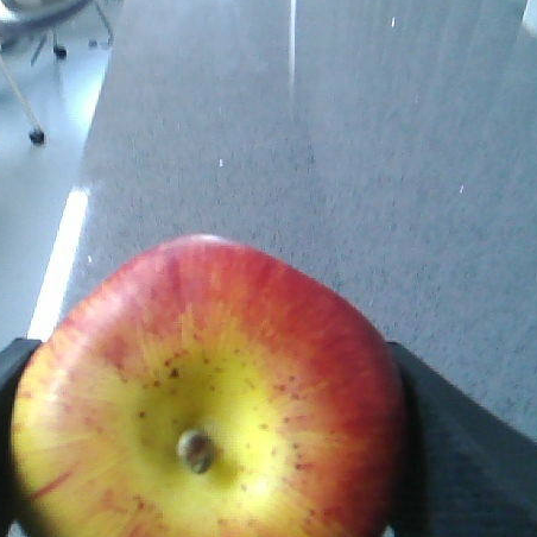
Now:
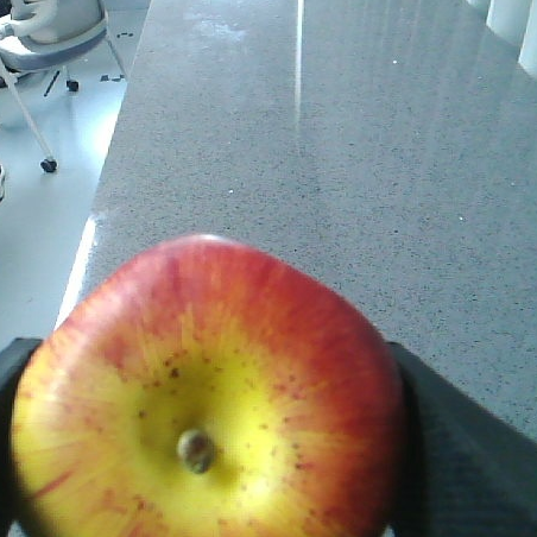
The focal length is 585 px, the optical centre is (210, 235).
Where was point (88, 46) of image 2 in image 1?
[75, 10]
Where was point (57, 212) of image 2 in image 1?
[47, 183]
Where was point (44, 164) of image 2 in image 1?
[32, 136]
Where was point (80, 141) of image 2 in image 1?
[69, 110]
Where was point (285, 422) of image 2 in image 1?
moved
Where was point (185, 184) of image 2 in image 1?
[173, 156]
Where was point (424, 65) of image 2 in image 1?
[423, 26]
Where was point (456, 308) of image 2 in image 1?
[456, 284]
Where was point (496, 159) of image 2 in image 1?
[498, 125]
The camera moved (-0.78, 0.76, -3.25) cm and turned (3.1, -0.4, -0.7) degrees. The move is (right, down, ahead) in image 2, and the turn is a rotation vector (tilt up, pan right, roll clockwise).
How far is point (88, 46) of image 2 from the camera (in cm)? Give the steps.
In image 1: (75, 10)
Lens distortion: small
Without the rotation = (75, 10) rotated by (-3.1, 0.4, 0.7) degrees = (84, 44)
Shift in x = 84 − 88 = -4 px, too small to triangulate
Estimated depth ≈ 231.8 cm
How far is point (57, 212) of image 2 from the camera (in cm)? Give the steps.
In image 1: (47, 183)
Lens distortion: small
Without the rotation = (47, 183) rotated by (-3.1, 0.4, 0.7) degrees = (52, 213)
Shift in x = 52 − 57 = -5 px, too small to triangulate
Estimated depth ≈ 222.3 cm
